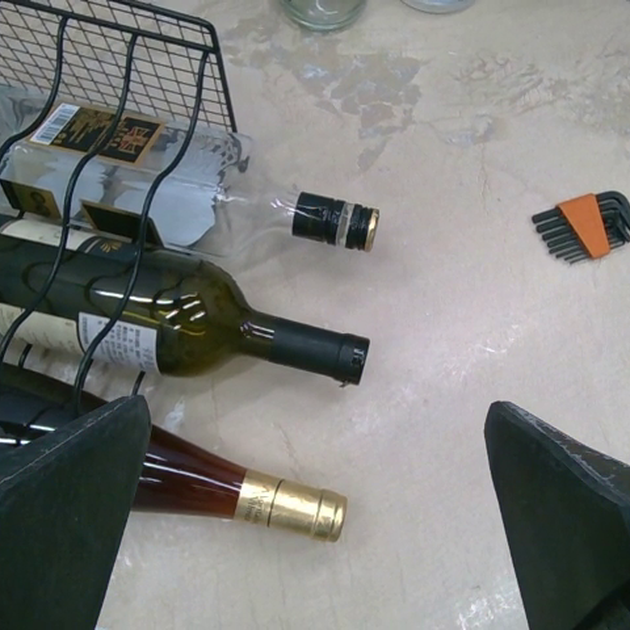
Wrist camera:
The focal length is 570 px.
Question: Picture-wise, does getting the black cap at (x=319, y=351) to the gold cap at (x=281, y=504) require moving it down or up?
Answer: down

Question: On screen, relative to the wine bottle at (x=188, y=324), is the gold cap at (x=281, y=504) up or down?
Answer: down

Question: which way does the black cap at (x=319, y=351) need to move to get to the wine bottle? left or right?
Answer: left

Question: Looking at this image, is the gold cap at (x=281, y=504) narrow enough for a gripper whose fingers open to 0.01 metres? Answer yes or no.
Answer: No.

